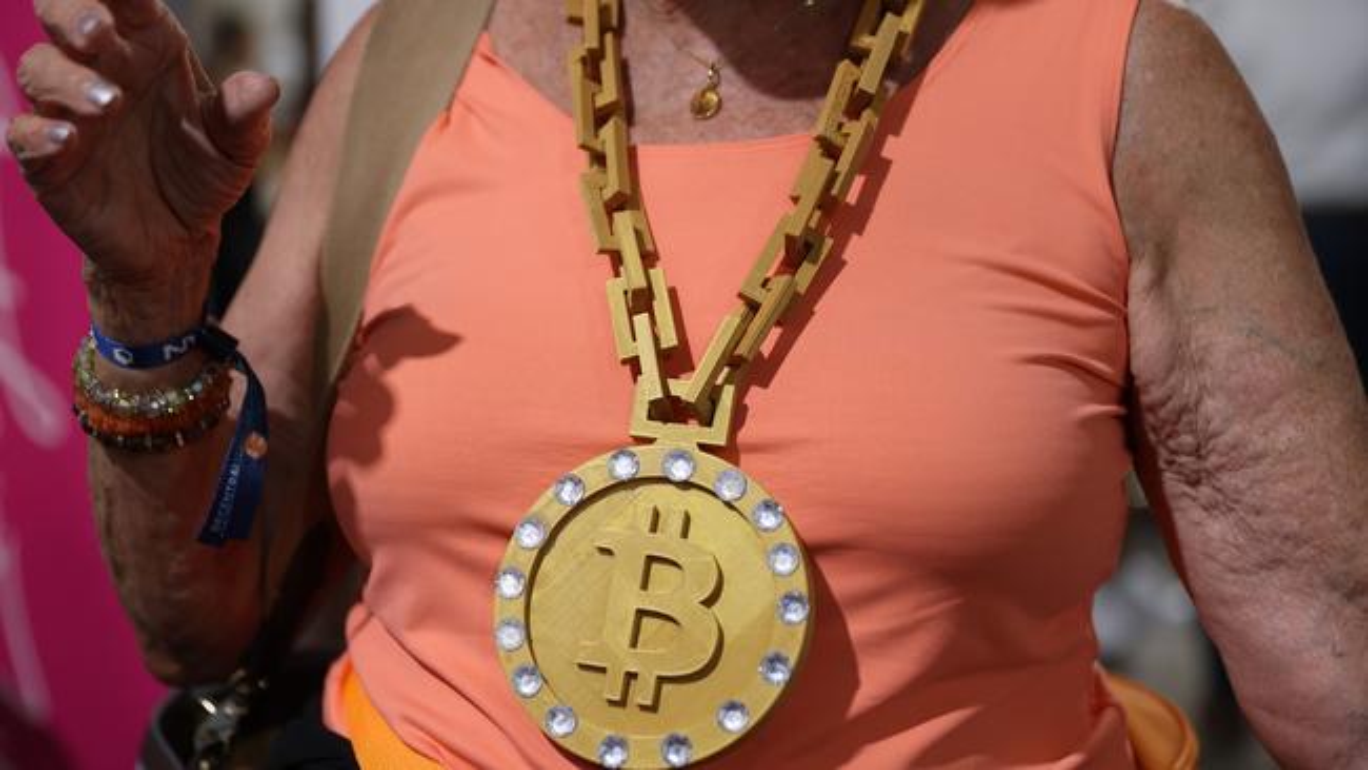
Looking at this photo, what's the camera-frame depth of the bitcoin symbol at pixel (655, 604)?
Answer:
137.6 centimeters
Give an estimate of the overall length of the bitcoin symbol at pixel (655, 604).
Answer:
9.8 centimeters
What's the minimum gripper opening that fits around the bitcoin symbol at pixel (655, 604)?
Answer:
5.4 centimeters
